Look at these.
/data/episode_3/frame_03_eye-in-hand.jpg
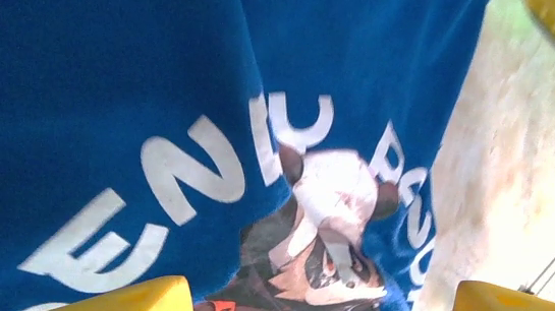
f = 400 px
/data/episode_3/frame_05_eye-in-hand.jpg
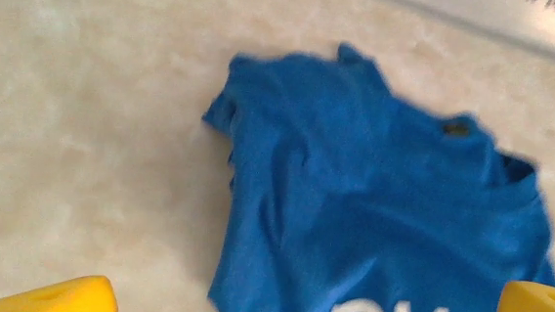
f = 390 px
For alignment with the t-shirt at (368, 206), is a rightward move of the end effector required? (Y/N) Y
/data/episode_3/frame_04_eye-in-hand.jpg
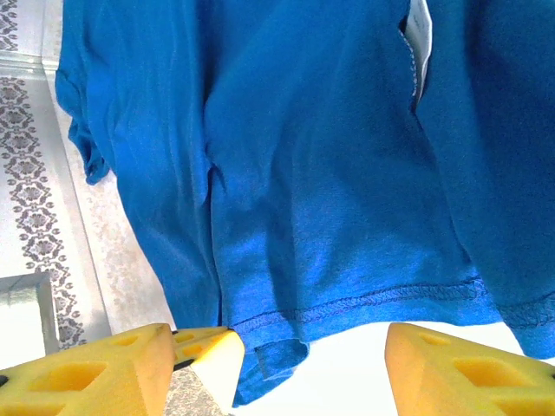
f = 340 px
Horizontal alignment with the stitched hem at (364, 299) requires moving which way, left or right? right
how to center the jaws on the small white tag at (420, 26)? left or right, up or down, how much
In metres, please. 0.049 metres to the right / 0.079 metres up
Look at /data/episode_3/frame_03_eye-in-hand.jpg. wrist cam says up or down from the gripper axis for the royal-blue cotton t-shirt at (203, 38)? up
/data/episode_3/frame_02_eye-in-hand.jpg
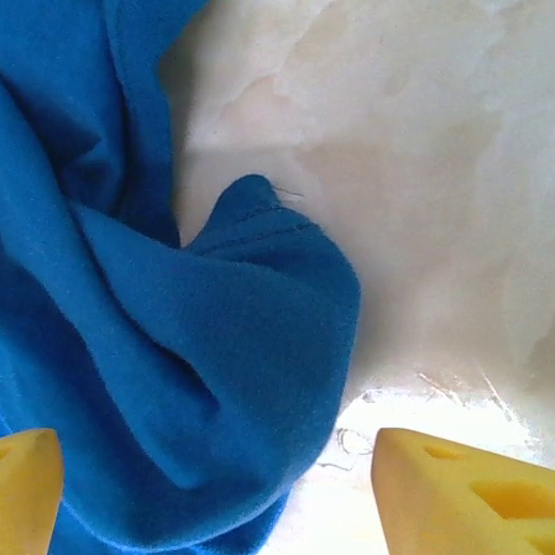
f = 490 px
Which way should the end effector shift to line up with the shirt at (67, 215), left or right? left
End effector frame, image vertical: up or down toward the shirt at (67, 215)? up
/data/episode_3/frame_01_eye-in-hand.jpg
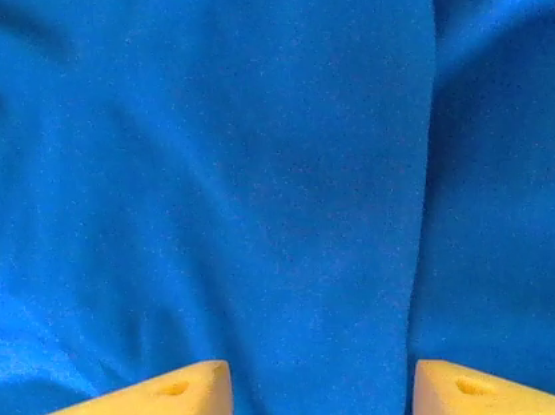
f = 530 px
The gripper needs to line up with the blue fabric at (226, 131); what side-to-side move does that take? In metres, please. 0.032 metres to the left
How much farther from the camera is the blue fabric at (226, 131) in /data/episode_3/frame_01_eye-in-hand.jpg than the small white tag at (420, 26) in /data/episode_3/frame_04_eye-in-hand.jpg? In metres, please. 0.063 metres
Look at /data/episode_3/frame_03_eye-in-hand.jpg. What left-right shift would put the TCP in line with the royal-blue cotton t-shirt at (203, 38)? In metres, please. 0.034 metres to the left
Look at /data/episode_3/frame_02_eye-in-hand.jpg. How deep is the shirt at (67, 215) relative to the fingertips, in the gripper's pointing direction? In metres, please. 0.058 metres
